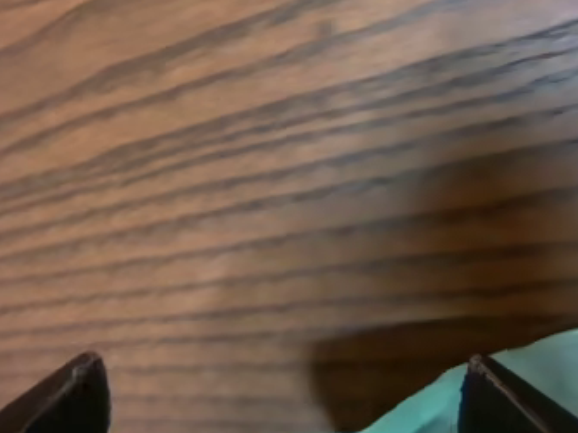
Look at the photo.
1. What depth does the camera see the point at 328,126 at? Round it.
13 cm
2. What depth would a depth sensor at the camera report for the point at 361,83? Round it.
12 cm
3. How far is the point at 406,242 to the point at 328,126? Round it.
3 cm
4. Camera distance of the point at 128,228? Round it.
15 cm
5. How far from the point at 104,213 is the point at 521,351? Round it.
11 cm
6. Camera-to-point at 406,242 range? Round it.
12 cm
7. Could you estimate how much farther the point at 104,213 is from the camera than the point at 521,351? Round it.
3 cm
